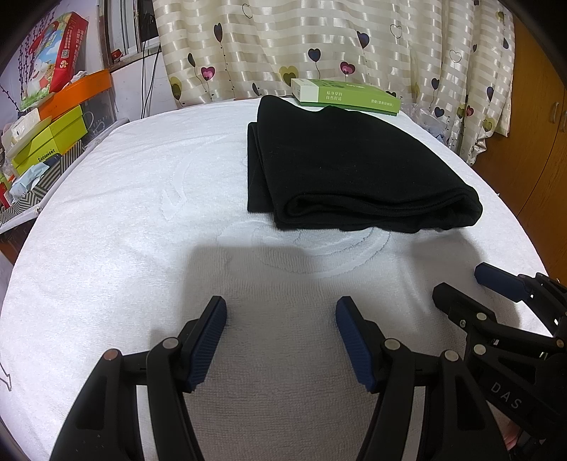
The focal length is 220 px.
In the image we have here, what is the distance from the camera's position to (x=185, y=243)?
0.489 feet

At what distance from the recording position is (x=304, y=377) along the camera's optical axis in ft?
0.312

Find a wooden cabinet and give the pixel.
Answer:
[532,142]

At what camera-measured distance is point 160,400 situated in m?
0.045

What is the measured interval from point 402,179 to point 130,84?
0.811m

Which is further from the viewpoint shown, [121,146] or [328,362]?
[121,146]

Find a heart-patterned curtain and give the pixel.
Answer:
(319, 43)

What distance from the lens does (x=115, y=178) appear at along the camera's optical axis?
0.217 metres

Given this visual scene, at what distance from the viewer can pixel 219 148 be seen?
245 mm

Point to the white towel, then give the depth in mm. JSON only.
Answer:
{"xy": [124, 213], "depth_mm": 172}

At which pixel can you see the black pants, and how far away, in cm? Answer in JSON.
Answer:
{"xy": [347, 167], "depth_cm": 14.6}

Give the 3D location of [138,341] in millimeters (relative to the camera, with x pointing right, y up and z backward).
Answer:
(-85, -58, -101)

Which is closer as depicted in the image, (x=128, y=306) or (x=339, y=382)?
(x=339, y=382)

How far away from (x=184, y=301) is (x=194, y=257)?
0.033m

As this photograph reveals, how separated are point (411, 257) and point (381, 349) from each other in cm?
9.7

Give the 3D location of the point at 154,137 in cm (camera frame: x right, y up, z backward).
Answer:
(-21.4, 18.3, -29.5)

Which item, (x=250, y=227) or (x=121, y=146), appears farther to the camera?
(x=121, y=146)

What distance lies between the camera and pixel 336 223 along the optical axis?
0.140 m

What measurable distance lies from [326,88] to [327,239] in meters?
0.371

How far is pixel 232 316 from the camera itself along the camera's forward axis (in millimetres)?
116

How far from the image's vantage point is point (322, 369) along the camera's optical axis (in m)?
0.097
